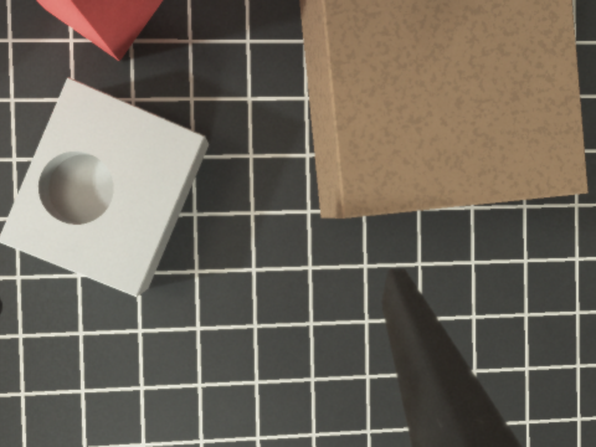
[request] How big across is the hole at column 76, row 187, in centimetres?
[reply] 2.9 cm
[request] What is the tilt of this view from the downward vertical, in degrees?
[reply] 7 deg
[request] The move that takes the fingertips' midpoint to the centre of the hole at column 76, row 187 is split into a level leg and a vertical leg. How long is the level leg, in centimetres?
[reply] 5.9 cm
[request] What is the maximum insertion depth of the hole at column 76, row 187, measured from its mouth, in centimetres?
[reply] 0.9 cm
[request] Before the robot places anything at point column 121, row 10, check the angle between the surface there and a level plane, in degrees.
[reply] 90 deg
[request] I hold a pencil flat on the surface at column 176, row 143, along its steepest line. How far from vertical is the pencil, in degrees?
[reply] 90 deg
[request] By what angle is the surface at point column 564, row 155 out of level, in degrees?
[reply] 0 deg
